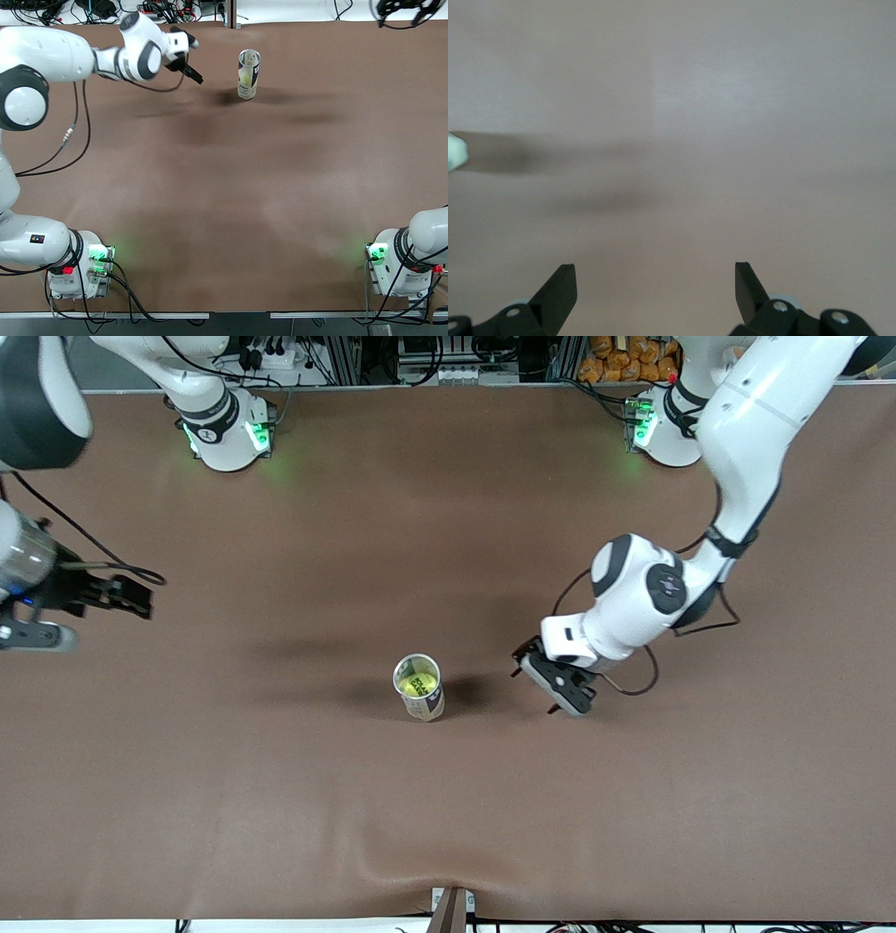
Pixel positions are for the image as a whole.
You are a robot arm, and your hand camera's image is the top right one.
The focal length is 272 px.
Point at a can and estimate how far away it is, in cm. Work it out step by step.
Position in the image: (456, 150)
Edges: (458, 137), (458, 168)
Size in pixels = 168 - 137 = 31 px
Real size: about 5.9 cm
Depth = focal length * real size / size in pixels = 272 * 5.9 / 31 = 51.8 cm
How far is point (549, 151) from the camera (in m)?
0.512
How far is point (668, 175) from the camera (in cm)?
52.4
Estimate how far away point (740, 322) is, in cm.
59.1
